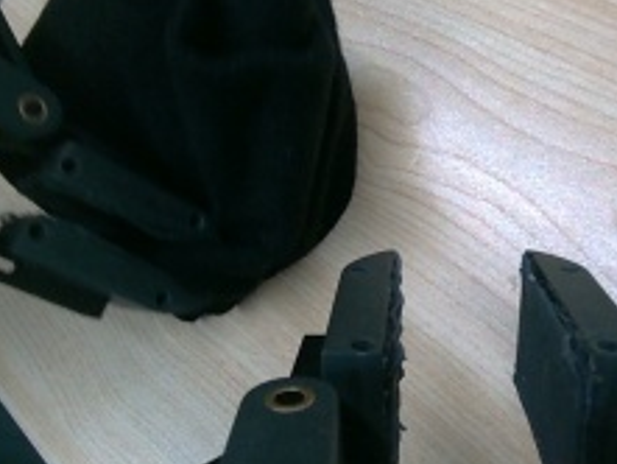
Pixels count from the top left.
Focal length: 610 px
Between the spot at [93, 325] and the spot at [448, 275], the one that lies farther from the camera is the spot at [93, 325].
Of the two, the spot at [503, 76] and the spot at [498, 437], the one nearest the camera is the spot at [498, 437].
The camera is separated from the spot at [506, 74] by 0.144 m.
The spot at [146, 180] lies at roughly 0.132 m from the camera.
